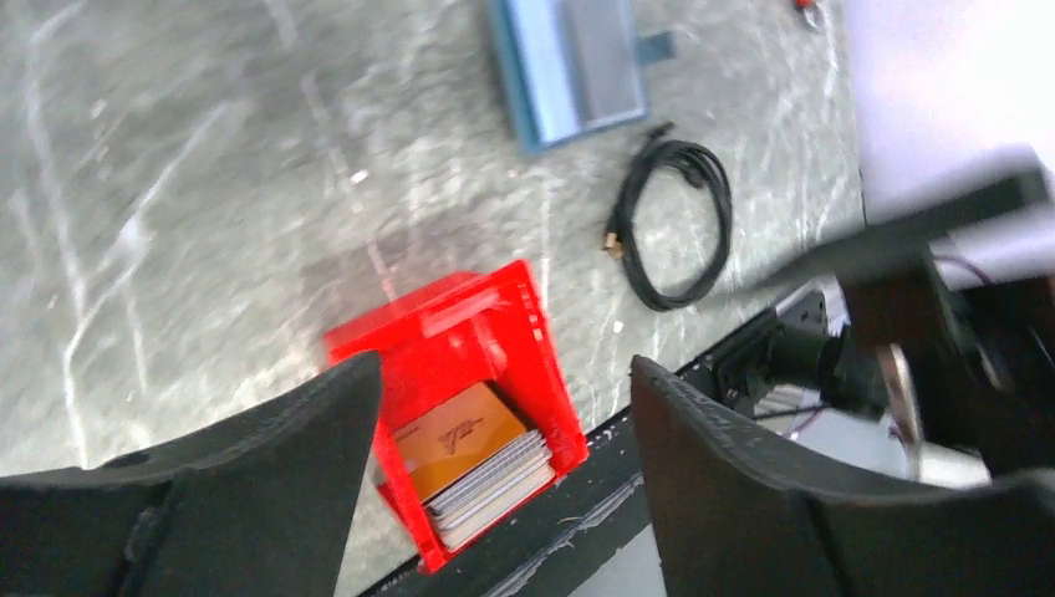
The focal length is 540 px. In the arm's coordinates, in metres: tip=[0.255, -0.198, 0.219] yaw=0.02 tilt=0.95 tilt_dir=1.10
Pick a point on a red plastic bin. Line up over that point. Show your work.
Red plastic bin: pixel (433, 355)
Where the gripper would land: (321, 303)
Offset right in the image ≈ 0.073 m
Offset up in the image ≈ -0.038 m
Image right, in the arm's axes = (cos(yaw), sin(yaw)) = (cos(0.02), sin(0.02)) = (1.000, 0.020)
Image up, in the arm's axes = (-sin(yaw), cos(yaw)) = (-0.020, 1.000)
Move = offset right × image right + offset up × image up = 0.073 × (1.000, 0.020) + (-0.038) × (-0.020, 1.000) = (0.074, -0.037) m
New position = tip + move = (0.255, -0.198) + (0.074, -0.037) = (0.329, -0.235) m
Length of the move = √(0.074² + (-0.037)²) = 0.083 m
Already lined up (within 0.02 m)? 0.083 ≥ 0.02, so no
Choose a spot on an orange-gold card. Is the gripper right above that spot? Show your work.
Orange-gold card: pixel (455, 435)
Where the gripper would land: (321, 303)
Offset right in the image ≈ 0.078 m
Offset up in the image ≈ -0.090 m
Image right, in the arm's axes = (cos(yaw), sin(yaw)) = (cos(0.02), sin(0.02)) = (1.000, 0.020)
Image up, in the arm's axes = (-sin(yaw), cos(yaw)) = (-0.020, 1.000)
Move = offset right × image right + offset up × image up = 0.078 × (1.000, 0.020) + (-0.090) × (-0.020, 1.000) = (0.080, -0.088) m
New position = tip + move = (0.255, -0.198) + (0.080, -0.088) = (0.335, -0.286) m
Length of the move = √(0.080² + (-0.088)²) = 0.119 m
Lined up (within 0.02 m)? 0.119 ≥ 0.02, so no
